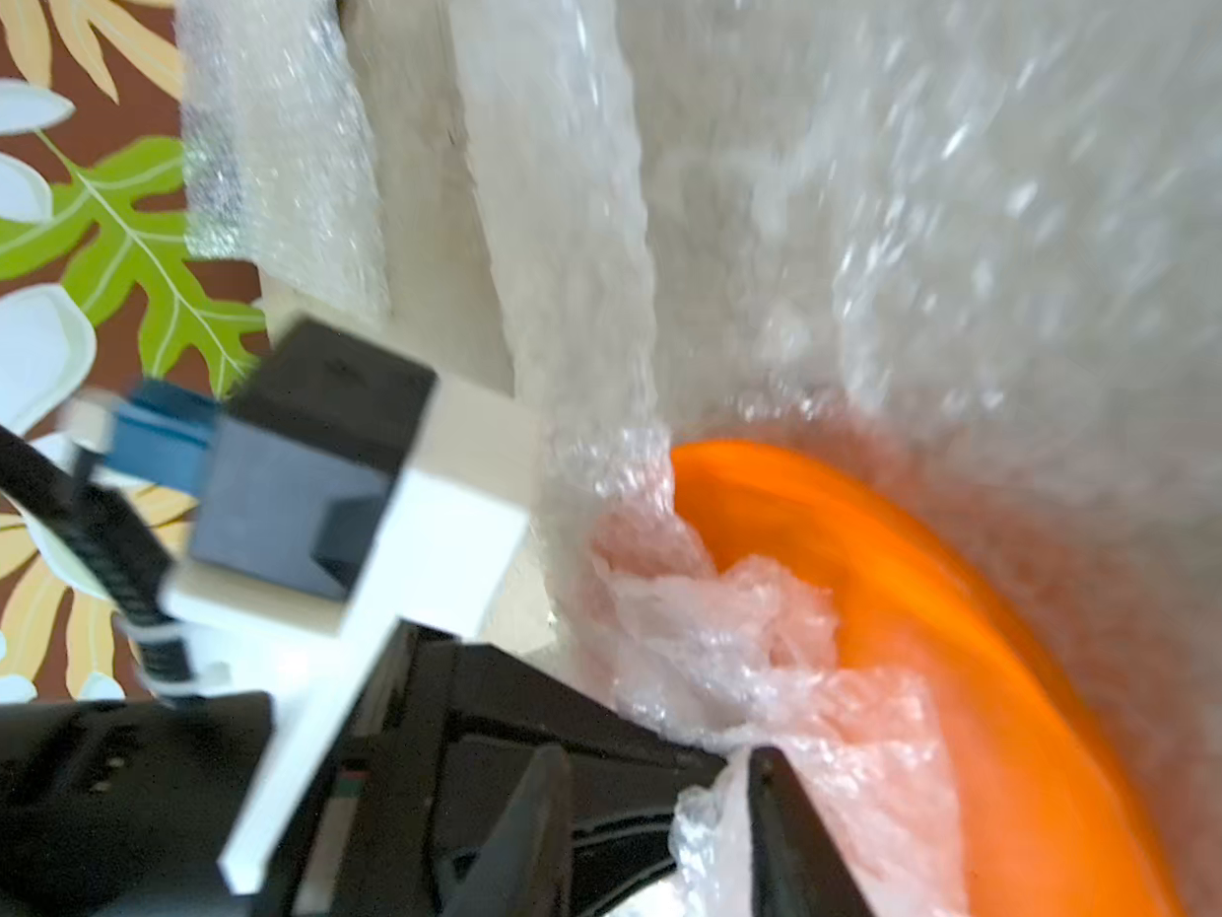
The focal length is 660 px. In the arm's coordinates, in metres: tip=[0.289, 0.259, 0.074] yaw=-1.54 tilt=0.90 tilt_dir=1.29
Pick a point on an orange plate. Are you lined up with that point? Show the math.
Orange plate: pixel (1065, 870)
Spot straight below the gripper: (877, 643)
Offset right in the image ~ 0.036 m
Offset up in the image ~ -0.021 m
Image right, in the arm's axes = (cos(yaw), sin(yaw)) = (cos(-1.54), sin(-1.54)) = (0.031, -1.000)
Image up, in the arm's axes = (-sin(yaw), cos(yaw)) = (1.000, 0.031)
Move = offset right * image right + offset up * image up = 0.036 * (0.031, -1.000) + (-0.021) * (1.000, 0.031) = (-0.020, -0.037) m
Target = tip + move = (0.289, 0.259) + (-0.020, -0.037) = (0.269, 0.222) m
Distance to move = sqrt((-0.020)**2 + (-0.037)**2) = 0.042 m
Lined up (within 0.02 m)? 0.042 >= 0.02, so no
